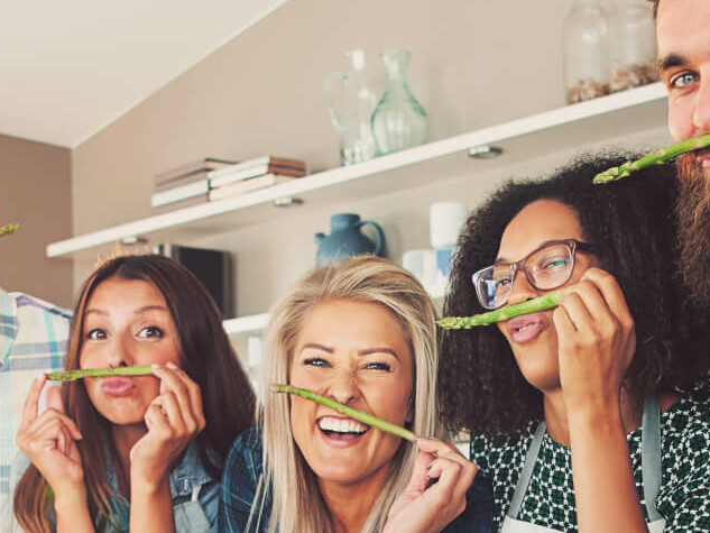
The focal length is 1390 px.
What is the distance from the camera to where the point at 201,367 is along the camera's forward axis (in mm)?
2268

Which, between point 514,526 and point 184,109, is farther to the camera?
point 184,109

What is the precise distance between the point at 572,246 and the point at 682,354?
0.19m

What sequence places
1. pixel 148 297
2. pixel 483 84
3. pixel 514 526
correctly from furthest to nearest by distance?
pixel 483 84 → pixel 148 297 → pixel 514 526

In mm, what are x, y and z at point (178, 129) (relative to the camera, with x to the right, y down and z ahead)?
(-602, -468, 4770)

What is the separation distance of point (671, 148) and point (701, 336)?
0.37 m

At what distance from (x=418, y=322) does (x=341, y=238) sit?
6.23ft

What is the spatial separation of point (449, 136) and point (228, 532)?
6.57 ft

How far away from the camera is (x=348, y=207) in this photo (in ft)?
13.7

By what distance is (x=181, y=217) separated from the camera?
170 inches

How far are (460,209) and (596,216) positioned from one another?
1.80 m

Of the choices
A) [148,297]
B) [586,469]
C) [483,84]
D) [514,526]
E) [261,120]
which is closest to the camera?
[586,469]

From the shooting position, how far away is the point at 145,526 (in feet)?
6.81

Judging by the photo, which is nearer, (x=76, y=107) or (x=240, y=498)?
(x=240, y=498)

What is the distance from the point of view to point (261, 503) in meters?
2.10

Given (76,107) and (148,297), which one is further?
(76,107)

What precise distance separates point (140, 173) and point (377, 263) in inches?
114

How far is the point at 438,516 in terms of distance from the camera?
1.76m

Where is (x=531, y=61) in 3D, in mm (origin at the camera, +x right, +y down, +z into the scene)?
(462, -538, 3656)

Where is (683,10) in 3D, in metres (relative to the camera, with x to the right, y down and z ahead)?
(0.36, -0.28, 1.51)

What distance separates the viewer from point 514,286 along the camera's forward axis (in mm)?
1746

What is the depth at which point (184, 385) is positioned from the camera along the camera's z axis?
84.1 inches

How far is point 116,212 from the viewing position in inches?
196
